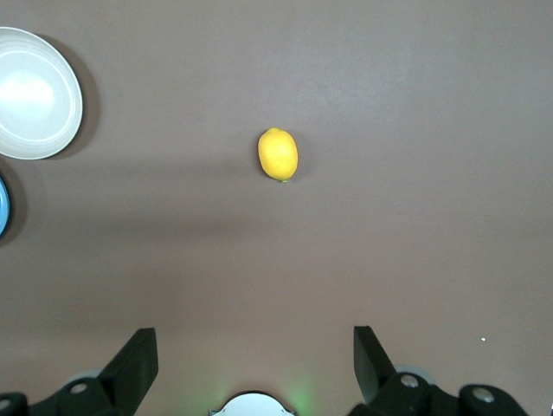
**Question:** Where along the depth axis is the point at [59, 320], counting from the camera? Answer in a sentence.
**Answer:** The point at [59, 320] is at a depth of 664 mm.

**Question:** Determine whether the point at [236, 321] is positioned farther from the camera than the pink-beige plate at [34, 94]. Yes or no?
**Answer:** Yes

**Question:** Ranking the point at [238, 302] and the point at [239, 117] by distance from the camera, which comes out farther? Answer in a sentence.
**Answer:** Checking the point at [238, 302] against the point at [239, 117], the farther from the camera turns out to be the point at [238, 302].

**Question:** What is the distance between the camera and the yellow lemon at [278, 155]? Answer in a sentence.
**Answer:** The estimated depth of the yellow lemon at [278, 155] from the camera is 529 mm.

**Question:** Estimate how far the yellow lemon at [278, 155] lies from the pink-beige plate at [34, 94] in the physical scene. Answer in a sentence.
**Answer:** Between the pink-beige plate at [34, 94] and the yellow lemon at [278, 155], the distance is 416 mm.

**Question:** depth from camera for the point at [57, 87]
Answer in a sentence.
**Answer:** As far as I can tell, the point at [57, 87] is 547 mm from the camera.

